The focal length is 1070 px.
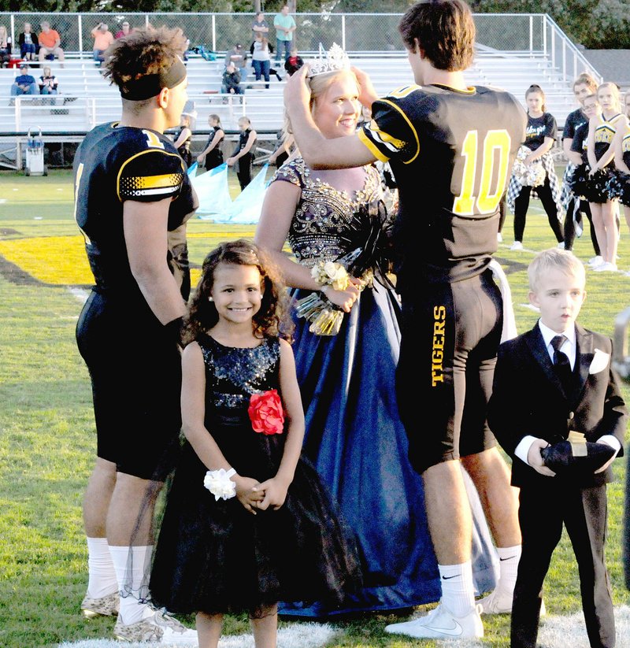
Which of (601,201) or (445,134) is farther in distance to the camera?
(601,201)

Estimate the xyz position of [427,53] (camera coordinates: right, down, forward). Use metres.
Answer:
(0.35, -0.85, 3.35)

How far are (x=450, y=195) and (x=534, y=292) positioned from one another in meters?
0.40

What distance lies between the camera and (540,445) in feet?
10.2

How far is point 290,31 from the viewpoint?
3238cm

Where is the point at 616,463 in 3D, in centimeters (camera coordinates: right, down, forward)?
(155, 71, 547)

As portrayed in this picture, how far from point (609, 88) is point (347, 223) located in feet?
26.8

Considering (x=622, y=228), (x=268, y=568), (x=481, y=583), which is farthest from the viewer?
(x=622, y=228)

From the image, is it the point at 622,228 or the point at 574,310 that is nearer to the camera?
the point at 574,310

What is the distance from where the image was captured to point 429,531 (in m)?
3.58

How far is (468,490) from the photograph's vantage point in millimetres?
3885

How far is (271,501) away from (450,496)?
26.8 inches

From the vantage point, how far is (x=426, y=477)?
11.5 ft

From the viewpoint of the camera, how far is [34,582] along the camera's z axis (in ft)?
13.1

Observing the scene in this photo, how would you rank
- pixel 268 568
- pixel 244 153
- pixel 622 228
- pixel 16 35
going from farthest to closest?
pixel 16 35
pixel 244 153
pixel 622 228
pixel 268 568

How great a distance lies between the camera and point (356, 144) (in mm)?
3334

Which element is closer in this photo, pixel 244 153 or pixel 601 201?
pixel 601 201

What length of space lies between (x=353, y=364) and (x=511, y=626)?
1.13 m

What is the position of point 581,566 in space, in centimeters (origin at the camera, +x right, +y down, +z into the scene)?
(80, 73, 319)

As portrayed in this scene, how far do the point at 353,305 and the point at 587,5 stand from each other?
47.7 meters

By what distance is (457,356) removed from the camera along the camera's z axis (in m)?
3.44

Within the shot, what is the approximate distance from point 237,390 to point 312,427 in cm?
77

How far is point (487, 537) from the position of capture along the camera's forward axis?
152 inches
